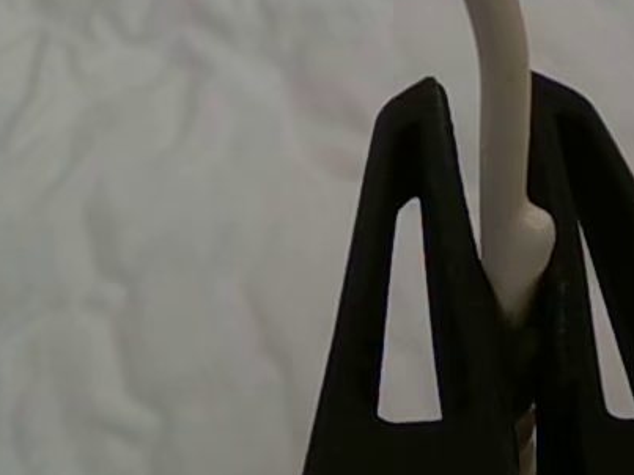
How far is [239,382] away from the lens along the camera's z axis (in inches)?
18.90

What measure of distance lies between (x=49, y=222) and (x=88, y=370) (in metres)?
0.084

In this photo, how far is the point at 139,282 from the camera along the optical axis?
508mm

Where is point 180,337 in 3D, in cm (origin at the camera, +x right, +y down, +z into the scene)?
(-6.4, 4.6, 49.3)

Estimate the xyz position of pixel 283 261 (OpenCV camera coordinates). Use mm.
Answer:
(-16, 11, 506)

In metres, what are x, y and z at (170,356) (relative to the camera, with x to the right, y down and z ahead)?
(-0.068, 0.055, 0.490)

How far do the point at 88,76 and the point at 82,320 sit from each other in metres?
0.148

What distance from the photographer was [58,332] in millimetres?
500

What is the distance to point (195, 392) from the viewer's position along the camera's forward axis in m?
0.480

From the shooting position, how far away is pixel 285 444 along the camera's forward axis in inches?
18.27

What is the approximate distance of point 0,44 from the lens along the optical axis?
591 millimetres

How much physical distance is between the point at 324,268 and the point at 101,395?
0.392 ft

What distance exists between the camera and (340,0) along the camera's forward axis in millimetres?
583

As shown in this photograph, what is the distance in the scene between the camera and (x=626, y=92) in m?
0.531

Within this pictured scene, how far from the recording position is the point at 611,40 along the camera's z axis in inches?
21.61
